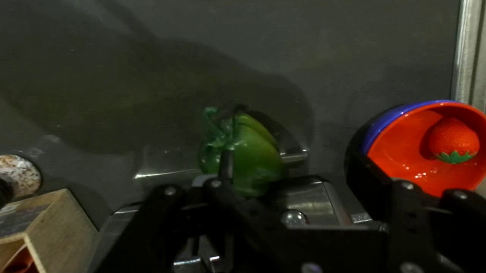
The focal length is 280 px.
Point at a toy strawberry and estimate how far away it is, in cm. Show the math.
Location: (453, 138)
Edges: (440, 159), (466, 125)
Size in pixels = √((466 − 440)² + (159 − 125)²) = 43 px
True size ≈ 4.6 cm
Depth = focal length × true size / size in pixels = 280 × 4.6 / 43 = 30.0 cm
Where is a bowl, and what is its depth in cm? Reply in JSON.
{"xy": [399, 152], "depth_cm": 34.9}
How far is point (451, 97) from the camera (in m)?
0.324
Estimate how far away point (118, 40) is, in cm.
30.1
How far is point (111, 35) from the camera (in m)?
0.298
